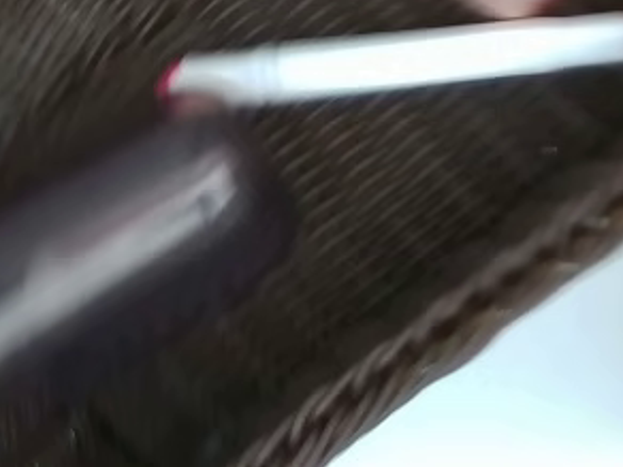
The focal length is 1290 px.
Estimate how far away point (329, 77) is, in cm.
40.4
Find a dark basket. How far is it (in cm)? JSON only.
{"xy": [434, 329], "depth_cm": 32.3}
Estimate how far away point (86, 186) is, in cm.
38.7
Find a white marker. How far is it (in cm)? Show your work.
Pixel: (417, 58)
Edge pixels: (410, 33), (416, 88)
Span in the image = √((416 − 410)² + (88 − 33)²) = 55 px
Actual span ≈ 1.7 cm
Depth = focal length × actual span / span in the image = 1290 × 1.7 / 55 = 39.9 cm
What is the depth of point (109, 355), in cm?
40.8
